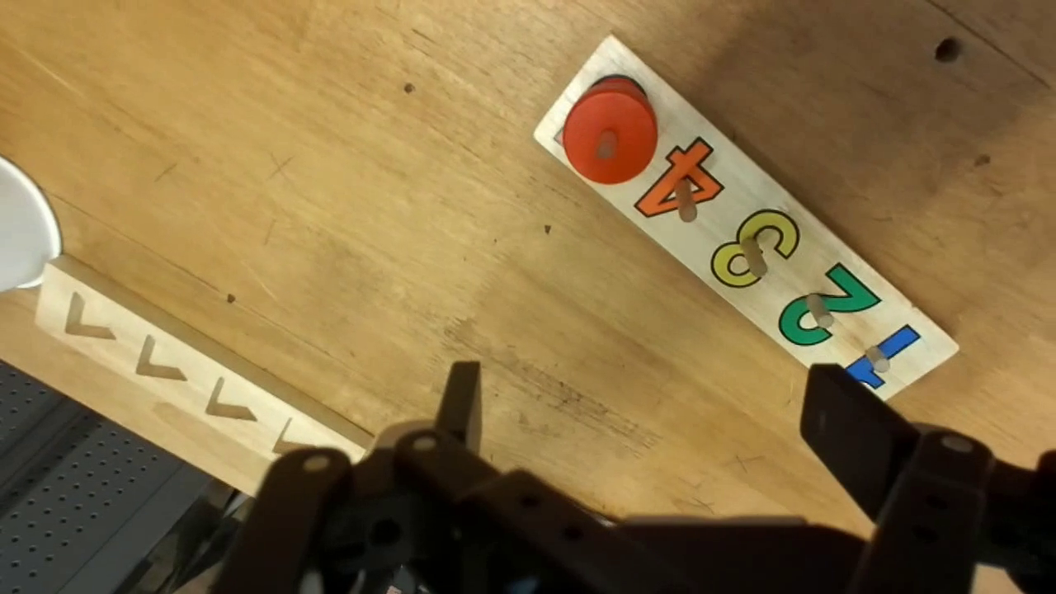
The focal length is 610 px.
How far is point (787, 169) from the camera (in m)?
0.27
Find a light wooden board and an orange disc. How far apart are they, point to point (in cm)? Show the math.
Light wooden board: pixel (746, 205), depth ≈ 27.6 cm
Orange disc: pixel (610, 122), depth ≈ 22.9 cm
Gap across the image ≈ 7.2 cm
Depth gap = 27.6 − 22.9 = 4.7 cm
Distance = √(gap across the image² + depth gap²) = √(7.2² + 4.7²) = 8.6 cm
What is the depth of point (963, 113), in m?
0.25
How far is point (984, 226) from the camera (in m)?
0.26
